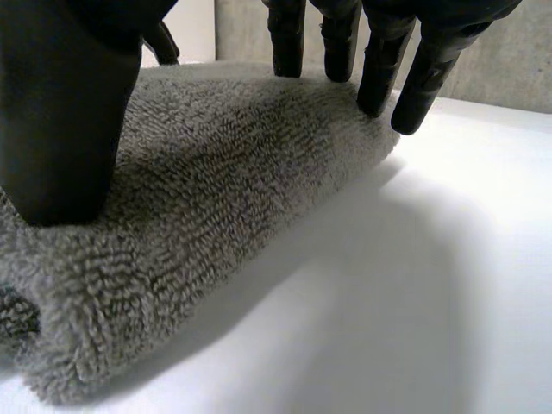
What distance separates the point at (233, 38) from the point at (312, 52), in inches? Number only. Answer: 9.4
What's the distance from my viewpoint to the point at (537, 313), in inches? Number only. Answer: 5.2
what depth is the point at (482, 132) at
[inches] Number only. Answer: 14.0
What depth does the camera see the point at (401, 82) at, in inches? Number only. Answer: 23.6
Can you tell how much farther the camera is from the point at (312, 52) than from the point at (539, 92), in inches? Number only. Answer: 8.5
Please tell me whether the point at (438, 116) or the point at (233, 38) is farther from the camera. Answer: point at (233, 38)
Distance, the point at (537, 313) to the point at (438, 116), in inches? Number only. Answer: 13.0
Estimate the true distance between the point at (482, 132) and the point at (401, 82). [inches] Number only. Answer: 11.0
